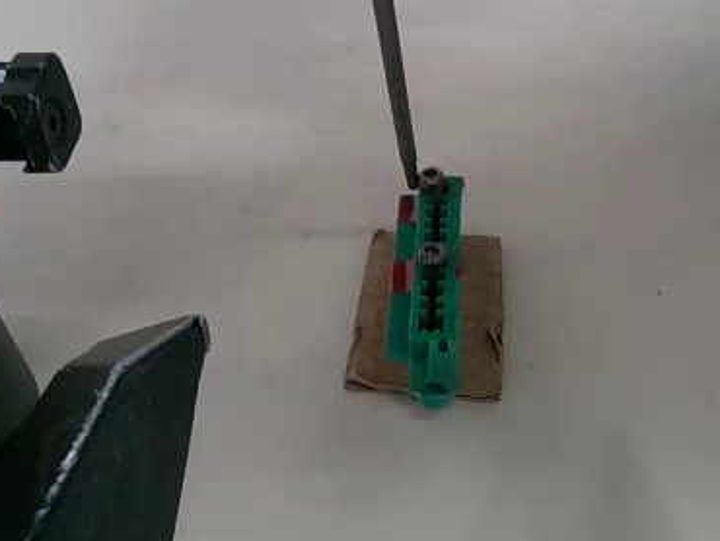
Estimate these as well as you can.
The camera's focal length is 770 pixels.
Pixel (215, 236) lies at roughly 158 mm from the camera.
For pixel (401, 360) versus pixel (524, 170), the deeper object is pixel (524, 170).
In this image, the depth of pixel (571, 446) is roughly 119 mm.
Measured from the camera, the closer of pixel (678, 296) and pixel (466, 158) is pixel (678, 296).
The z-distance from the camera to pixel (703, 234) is 152 mm.
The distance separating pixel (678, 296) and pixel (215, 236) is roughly 92 mm.
